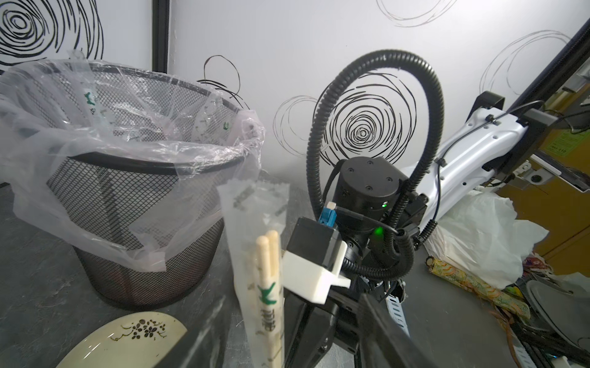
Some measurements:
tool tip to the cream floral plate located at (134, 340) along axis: 101 mm
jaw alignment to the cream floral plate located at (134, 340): Left 219 mm / down 218 mm
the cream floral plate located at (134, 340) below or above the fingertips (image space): Below
